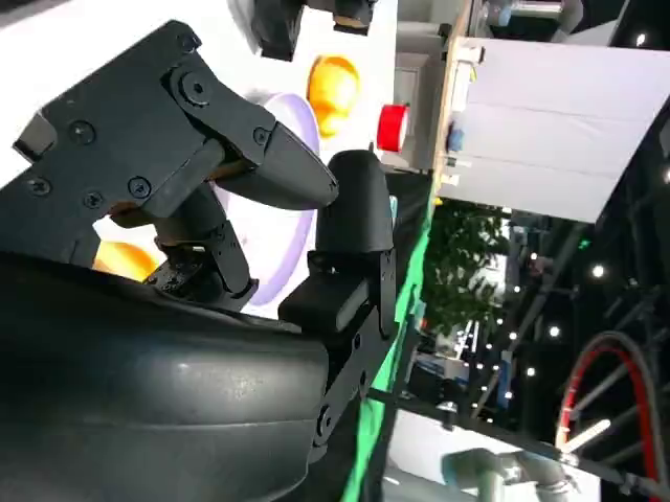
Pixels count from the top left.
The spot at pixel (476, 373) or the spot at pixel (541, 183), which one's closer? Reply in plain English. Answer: Going with the spot at pixel (541, 183).
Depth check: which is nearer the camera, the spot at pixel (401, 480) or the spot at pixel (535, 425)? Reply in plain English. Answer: That would be the spot at pixel (401, 480).
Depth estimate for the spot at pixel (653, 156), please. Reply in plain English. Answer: It's about 12.2 feet away.
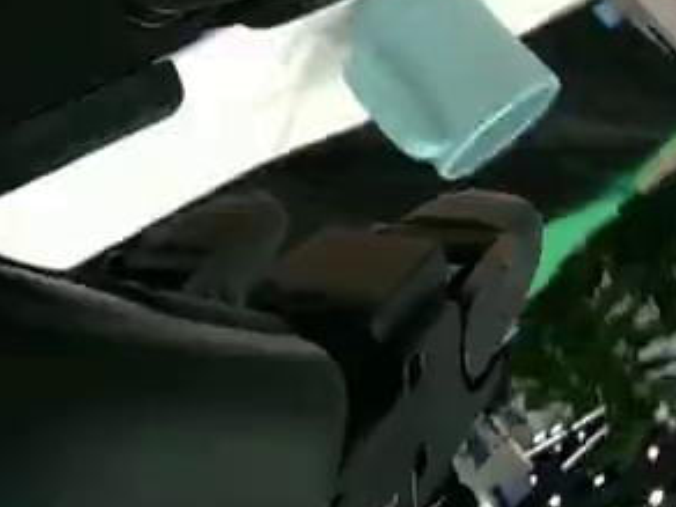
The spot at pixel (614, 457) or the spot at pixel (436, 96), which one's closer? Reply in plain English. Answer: Going with the spot at pixel (436, 96).
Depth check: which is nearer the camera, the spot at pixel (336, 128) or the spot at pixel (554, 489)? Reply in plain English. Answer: That would be the spot at pixel (336, 128).
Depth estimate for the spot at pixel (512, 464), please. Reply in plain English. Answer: It's about 15.8 feet away.
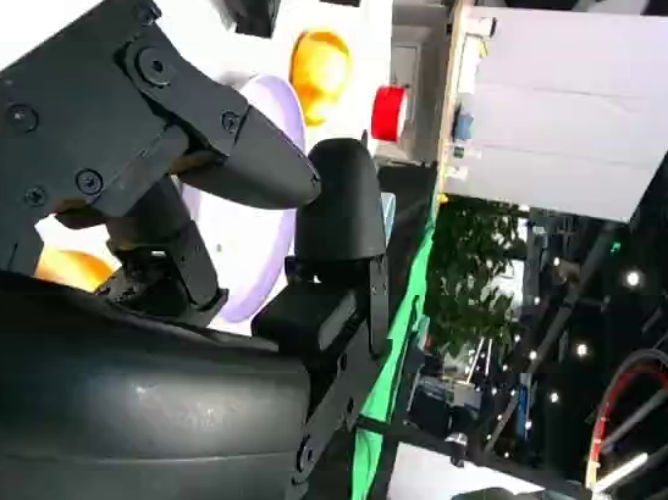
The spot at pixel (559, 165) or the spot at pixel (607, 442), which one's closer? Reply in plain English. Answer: Going with the spot at pixel (559, 165).
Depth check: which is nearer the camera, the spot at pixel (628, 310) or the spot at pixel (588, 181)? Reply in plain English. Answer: That would be the spot at pixel (588, 181).
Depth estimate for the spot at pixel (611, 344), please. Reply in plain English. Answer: It's about 15.0 feet away.
